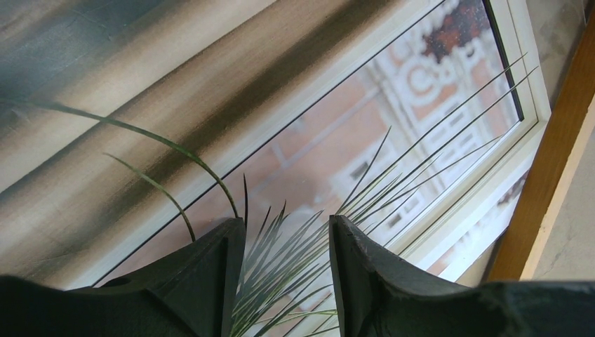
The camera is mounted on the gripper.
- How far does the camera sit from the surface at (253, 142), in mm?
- 143 millimeters
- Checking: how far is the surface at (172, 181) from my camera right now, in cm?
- 13.4 centimeters
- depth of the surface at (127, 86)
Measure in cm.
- 12.0 centimeters
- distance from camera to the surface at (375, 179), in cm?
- 17.3 centimeters
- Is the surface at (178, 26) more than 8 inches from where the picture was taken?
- no
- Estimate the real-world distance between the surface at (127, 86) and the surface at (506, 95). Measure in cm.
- 21.6 centimeters
